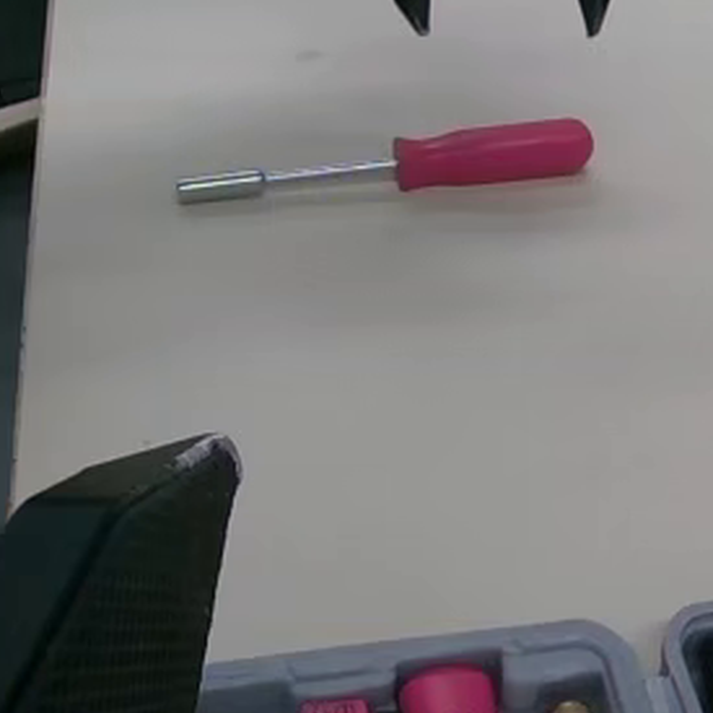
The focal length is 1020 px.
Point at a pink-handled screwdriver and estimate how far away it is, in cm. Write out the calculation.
Pixel: (530, 149)
Endpoints: (176, 189), (591, 144)
Apparent size = sqrt((591 - 176)^2 + (189 - 144)^2) = 417 px
Physical size ≈ 17.1 cm
Depth = focal length * physical size / apparent size = 1020 * 17.1 / 417 = 41.8 cm
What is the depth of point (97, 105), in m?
0.454
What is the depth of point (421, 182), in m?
0.421
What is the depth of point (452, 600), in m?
0.290
